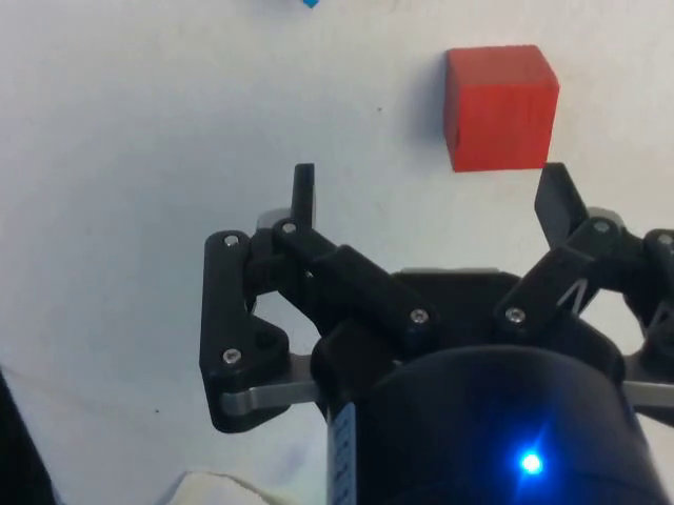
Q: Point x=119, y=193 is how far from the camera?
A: Around 419 mm.
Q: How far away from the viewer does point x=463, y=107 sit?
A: Around 323 mm.
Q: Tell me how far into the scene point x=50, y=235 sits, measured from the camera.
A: Around 440 mm.
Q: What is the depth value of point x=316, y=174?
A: Around 406 mm.
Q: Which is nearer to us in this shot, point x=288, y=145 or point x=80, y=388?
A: Point x=288, y=145.
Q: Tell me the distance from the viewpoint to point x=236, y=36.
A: Around 355 mm.
